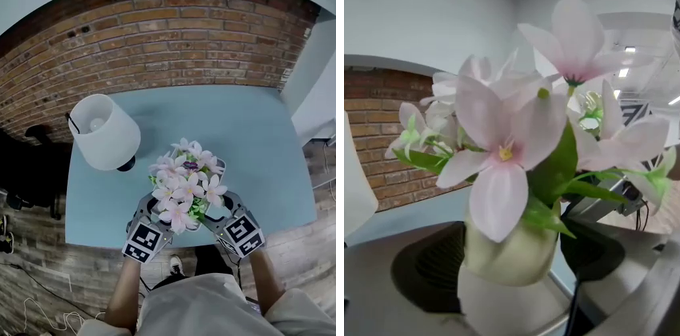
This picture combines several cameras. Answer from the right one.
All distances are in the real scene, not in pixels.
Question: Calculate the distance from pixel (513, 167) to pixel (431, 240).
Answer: 2.8 inches

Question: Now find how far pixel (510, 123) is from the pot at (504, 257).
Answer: 4.0 inches

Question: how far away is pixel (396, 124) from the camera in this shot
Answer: 15.6 inches

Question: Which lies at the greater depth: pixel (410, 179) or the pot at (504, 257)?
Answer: Pixel (410, 179)

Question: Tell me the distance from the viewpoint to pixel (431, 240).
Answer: 2.4 inches

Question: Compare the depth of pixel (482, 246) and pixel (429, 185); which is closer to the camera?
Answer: Pixel (482, 246)

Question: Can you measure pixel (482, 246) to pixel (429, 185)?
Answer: 24.5 inches

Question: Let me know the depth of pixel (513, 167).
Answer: 3.0 inches

